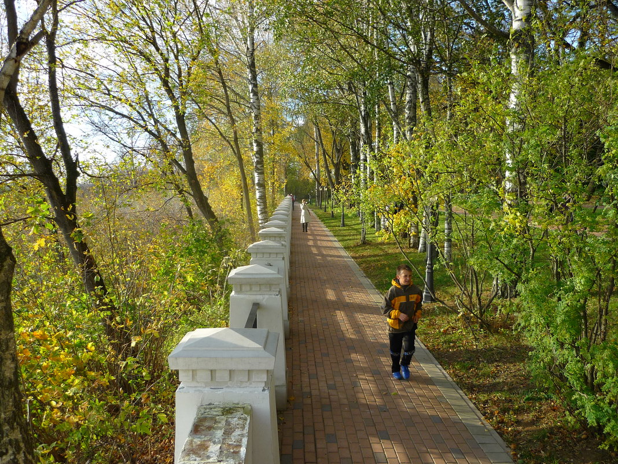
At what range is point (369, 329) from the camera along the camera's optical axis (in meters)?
7.03

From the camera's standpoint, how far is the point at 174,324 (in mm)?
6148

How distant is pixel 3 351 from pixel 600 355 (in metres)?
4.22

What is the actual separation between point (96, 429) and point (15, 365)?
1.63 meters

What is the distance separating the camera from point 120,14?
8430 mm

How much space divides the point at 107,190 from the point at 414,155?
5188mm

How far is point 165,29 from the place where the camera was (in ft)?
29.5

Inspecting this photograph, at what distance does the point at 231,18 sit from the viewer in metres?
13.5

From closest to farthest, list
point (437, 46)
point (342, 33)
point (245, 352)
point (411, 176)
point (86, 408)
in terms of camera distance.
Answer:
point (245, 352)
point (86, 408)
point (411, 176)
point (437, 46)
point (342, 33)

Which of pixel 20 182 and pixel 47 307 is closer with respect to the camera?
pixel 47 307

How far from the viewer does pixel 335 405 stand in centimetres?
448

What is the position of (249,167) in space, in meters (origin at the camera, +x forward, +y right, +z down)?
(26.95, -4.13, -4.52)

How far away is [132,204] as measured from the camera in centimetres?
688

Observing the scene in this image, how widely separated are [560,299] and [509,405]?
156cm

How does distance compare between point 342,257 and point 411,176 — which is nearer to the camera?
point 411,176

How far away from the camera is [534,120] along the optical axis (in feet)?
15.2

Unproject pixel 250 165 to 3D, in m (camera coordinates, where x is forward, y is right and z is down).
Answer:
(26.61, -4.00, -4.54)

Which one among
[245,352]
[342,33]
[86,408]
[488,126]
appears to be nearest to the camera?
[245,352]

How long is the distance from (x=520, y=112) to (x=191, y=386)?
4.87 m

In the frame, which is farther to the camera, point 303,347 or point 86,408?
point 303,347

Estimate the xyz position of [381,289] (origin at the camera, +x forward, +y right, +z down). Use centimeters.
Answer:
(982, 183, 145)

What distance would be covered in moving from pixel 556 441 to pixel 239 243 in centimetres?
1143

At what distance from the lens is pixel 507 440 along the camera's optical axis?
396 centimetres
